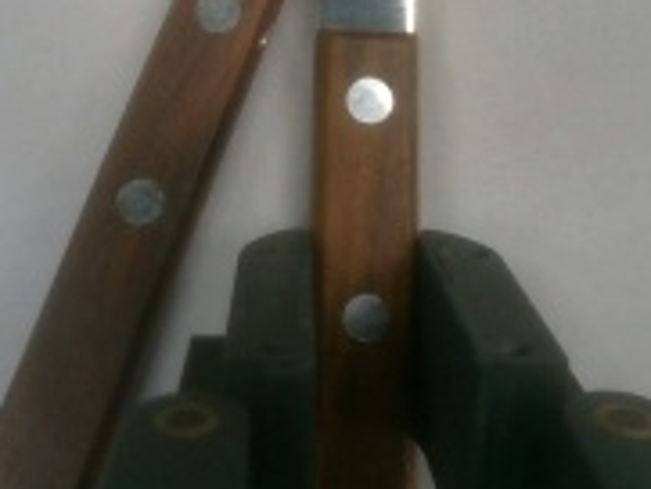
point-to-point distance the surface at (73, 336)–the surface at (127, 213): 15 millimetres.
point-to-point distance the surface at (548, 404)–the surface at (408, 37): 43 millimetres.
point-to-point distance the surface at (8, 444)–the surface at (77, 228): 26 millimetres.
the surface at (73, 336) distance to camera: 88 millimetres.
